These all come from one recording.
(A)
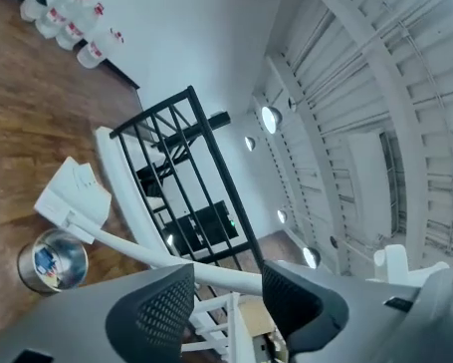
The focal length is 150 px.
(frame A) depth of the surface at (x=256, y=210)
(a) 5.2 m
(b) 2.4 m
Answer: a
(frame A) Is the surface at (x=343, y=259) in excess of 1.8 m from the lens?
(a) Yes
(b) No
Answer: a
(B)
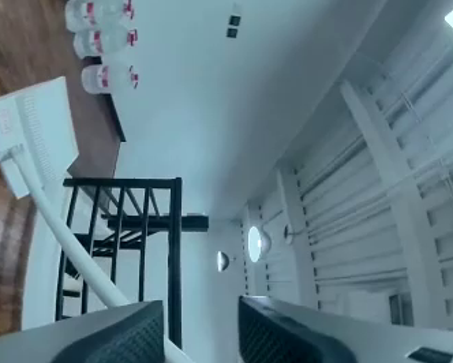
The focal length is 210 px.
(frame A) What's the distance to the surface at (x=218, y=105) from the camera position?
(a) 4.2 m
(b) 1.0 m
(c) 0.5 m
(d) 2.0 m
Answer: a
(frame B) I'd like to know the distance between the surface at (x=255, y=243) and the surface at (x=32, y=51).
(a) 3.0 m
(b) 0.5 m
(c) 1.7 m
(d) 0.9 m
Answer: a
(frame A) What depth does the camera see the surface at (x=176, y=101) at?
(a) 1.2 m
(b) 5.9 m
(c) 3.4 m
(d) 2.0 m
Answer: a
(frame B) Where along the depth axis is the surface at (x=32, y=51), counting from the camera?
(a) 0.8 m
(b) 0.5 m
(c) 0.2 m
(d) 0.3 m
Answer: a
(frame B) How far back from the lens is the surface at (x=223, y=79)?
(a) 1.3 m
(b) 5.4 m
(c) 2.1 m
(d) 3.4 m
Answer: c
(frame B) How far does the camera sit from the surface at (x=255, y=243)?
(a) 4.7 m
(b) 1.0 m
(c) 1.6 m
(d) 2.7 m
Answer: d
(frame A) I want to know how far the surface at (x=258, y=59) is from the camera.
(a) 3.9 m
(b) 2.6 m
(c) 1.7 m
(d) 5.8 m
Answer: b
